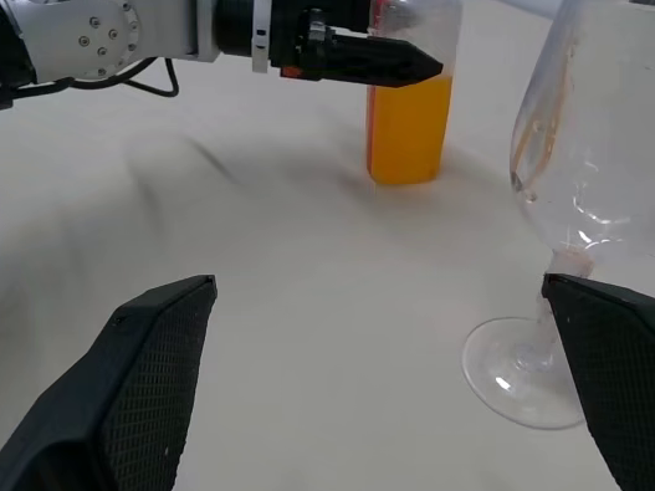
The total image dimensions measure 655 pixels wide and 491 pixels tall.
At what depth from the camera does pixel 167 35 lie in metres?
0.293

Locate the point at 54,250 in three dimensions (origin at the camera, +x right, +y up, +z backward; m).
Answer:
(-0.180, -0.003, -0.321)

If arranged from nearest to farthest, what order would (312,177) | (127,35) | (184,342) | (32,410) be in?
1. (32,410)
2. (184,342)
3. (127,35)
4. (312,177)

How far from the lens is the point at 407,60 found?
0.983 ft

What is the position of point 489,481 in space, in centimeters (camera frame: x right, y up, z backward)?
(6.7, -9.9, -20.3)

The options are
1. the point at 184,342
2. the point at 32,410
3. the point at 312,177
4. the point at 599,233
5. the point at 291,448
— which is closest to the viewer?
the point at 32,410

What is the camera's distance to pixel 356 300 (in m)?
0.284

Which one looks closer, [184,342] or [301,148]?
[184,342]

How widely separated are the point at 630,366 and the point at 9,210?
15.59 inches

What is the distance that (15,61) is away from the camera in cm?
26.1

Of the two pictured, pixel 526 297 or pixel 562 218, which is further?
pixel 526 297

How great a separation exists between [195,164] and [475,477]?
0.306 m

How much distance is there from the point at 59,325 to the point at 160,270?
64 mm

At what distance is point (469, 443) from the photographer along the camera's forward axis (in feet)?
0.712

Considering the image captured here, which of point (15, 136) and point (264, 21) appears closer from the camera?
point (264, 21)

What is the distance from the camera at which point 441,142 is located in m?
0.368

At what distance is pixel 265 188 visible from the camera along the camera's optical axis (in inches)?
14.74

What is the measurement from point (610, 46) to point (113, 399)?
0.153 m

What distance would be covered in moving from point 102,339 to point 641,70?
0.497 feet

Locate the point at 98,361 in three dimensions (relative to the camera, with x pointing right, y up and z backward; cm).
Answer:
(-3.1, -1.6, -6.7)

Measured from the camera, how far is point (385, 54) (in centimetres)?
29.7

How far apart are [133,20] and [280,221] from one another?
15.1 centimetres

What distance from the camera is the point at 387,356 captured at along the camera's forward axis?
25.4cm
